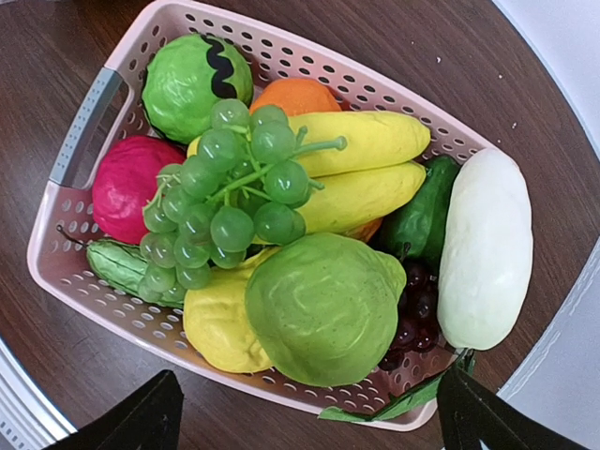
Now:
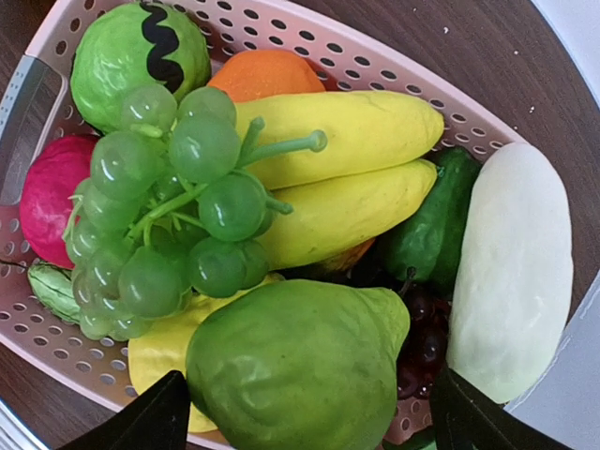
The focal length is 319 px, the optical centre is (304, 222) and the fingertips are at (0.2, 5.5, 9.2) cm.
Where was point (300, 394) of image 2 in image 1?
[334, 294]
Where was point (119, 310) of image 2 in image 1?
[196, 257]
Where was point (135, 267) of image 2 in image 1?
[223, 216]
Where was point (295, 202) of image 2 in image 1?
[323, 187]
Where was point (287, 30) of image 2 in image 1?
[314, 64]
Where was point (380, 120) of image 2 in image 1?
[382, 131]
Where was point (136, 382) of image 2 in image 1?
[193, 327]
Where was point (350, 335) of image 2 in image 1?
[364, 261]
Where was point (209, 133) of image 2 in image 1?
[278, 131]
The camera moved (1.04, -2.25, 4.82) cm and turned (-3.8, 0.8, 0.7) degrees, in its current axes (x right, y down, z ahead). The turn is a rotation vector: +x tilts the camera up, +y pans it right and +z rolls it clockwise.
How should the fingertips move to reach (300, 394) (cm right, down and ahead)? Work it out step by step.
Match in image 1: (334, 294)
Lens distortion: too large to triangulate
Estimated depth: about 6.8 cm
Right of the camera: about -0.1 cm
Down from the camera: about 4.1 cm
Offset = (right, down, depth) - fingertips = (-0.1, 4.1, 6.8) - (0.2, 5.5, 9.2) = (-0.3, -1.4, -2.4) cm
Between the fingers? no
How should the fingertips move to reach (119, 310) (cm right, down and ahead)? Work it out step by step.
Match in image 1: (196, 257)
Lens distortion: too large to triangulate
Estimated depth: about 9.2 cm
Right of the camera: about -6.3 cm
Down from the camera: about 3.0 cm
Offset = (right, down, depth) - fingertips = (-6.3, 3.0, 9.2) - (0.2, 5.5, 9.2) = (-6.5, -2.5, 0.0) cm
Between the fingers? no
